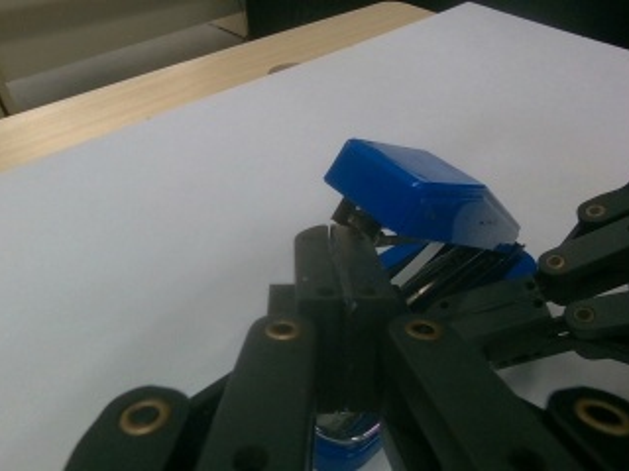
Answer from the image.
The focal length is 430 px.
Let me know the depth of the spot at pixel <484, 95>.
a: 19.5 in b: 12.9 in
b
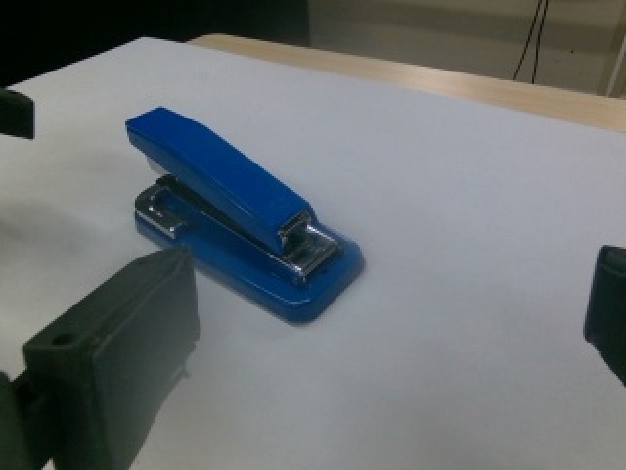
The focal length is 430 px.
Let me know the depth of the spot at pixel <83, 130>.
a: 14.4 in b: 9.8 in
a
